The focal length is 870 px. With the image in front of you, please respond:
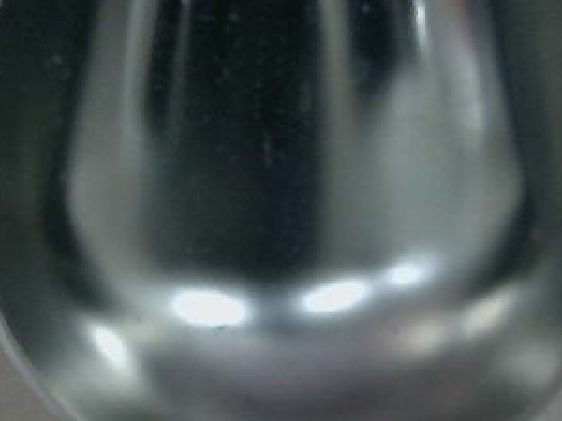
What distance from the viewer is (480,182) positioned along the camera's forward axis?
0.137m

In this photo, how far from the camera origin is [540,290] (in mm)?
133

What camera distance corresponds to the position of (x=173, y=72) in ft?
0.455

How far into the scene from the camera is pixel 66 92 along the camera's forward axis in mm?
132

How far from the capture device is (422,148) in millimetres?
138

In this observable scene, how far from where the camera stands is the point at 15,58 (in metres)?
0.128

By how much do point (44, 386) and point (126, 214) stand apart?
0.028 metres

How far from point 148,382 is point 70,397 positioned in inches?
0.45

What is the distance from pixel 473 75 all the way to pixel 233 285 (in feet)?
0.167

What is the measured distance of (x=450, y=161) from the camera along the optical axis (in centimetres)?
13.7

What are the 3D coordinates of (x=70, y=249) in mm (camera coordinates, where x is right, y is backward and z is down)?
(-31, -126, 6)

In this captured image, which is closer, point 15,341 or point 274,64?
point 15,341

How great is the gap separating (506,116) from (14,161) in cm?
7.6

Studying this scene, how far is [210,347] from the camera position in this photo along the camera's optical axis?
0.125 meters

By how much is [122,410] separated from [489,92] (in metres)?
0.075

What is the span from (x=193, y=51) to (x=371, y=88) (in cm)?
2.9

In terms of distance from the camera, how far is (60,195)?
0.128 m

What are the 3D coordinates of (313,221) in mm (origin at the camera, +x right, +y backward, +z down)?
(5, -134, 2)

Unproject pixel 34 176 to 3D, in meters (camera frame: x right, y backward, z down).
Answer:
(-0.037, -0.127, -0.005)
